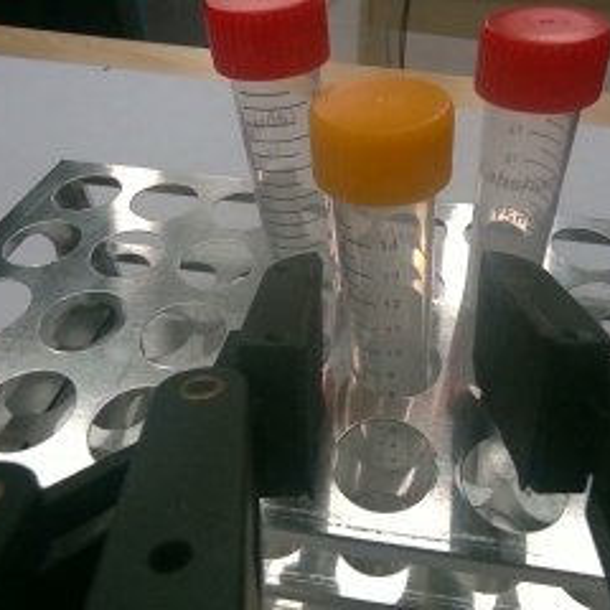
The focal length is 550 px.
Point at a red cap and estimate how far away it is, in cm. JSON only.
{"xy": [545, 44], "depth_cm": 8.3}
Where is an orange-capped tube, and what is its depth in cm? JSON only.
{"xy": [402, 169], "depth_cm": 6.9}
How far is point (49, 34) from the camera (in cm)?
47.8
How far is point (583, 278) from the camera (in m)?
0.127
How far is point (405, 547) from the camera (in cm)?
7.8
